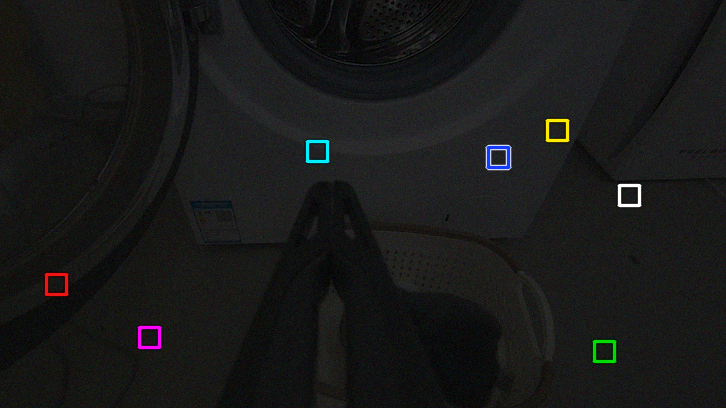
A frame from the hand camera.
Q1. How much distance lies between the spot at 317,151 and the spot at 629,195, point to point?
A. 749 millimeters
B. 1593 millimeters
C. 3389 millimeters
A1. A

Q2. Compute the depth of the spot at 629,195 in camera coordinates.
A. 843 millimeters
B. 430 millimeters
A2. A

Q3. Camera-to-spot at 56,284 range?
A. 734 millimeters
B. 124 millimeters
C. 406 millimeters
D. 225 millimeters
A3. D

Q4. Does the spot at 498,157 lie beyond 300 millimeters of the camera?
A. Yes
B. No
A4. A

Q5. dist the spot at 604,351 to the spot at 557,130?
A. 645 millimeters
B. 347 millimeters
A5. B

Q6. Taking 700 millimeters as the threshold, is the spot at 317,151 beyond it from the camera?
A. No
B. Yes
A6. A

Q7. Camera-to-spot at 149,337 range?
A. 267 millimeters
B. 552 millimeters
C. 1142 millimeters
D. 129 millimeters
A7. B

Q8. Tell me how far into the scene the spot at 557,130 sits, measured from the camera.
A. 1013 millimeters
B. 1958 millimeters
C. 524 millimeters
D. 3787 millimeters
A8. C

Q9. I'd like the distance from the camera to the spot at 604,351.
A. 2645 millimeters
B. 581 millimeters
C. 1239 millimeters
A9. B

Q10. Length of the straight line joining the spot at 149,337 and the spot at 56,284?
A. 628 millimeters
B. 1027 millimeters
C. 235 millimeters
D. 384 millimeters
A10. D

